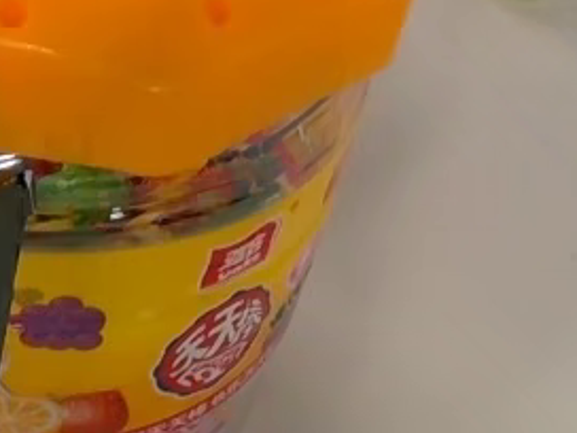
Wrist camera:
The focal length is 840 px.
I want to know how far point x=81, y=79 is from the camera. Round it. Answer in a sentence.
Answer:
Point x=81, y=79 sits about 11 centimeters away.
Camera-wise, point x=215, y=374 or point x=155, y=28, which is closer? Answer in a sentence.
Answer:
Point x=155, y=28 is closer.
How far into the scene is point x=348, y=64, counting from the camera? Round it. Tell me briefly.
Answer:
About 14 centimeters from the camera.
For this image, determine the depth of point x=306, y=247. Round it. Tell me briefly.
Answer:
19 centimeters.
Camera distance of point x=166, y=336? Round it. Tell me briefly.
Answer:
Approximately 16 centimeters.
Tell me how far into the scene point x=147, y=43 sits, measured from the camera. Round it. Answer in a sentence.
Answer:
The camera is 11 centimeters from point x=147, y=43.
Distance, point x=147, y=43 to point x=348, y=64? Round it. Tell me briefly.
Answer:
Close to 4 centimeters.
